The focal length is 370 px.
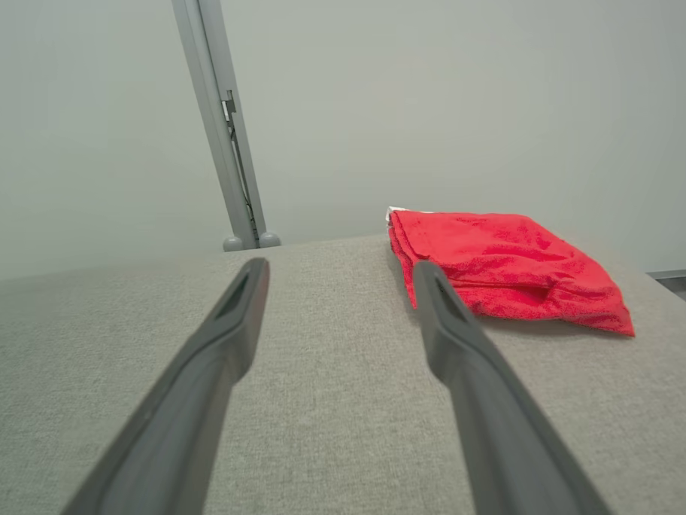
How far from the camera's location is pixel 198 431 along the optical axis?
62 millimetres

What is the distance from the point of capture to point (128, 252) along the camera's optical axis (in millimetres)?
691

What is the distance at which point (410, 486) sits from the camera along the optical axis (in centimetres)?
17.7

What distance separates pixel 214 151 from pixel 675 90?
2.614ft

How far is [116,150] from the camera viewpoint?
1.974 ft

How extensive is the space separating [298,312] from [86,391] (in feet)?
0.495

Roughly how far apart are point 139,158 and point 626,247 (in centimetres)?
95.9

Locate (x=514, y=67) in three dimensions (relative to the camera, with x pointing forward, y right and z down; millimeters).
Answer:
(574, 277, -306)

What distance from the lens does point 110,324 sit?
302 mm

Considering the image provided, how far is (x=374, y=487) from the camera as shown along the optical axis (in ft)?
0.582

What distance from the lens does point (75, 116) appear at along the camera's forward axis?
57.2cm

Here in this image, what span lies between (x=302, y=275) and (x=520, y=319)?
18.9cm

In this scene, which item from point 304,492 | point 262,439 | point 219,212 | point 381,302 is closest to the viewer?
point 304,492

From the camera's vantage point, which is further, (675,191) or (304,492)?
(675,191)

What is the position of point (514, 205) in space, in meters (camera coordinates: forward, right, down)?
(0.692, 0.329, -0.101)

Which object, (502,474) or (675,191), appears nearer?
(502,474)

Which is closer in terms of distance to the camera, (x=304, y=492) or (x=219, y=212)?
(x=304, y=492)

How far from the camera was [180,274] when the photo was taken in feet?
1.223

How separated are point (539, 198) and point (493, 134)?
0.164m

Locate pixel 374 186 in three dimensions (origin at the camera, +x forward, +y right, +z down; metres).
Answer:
(0.660, 0.057, -0.130)

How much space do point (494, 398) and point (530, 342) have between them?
0.211 meters

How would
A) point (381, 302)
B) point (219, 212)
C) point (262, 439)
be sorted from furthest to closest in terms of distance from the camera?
point (219, 212) → point (381, 302) → point (262, 439)

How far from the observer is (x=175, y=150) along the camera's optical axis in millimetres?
609
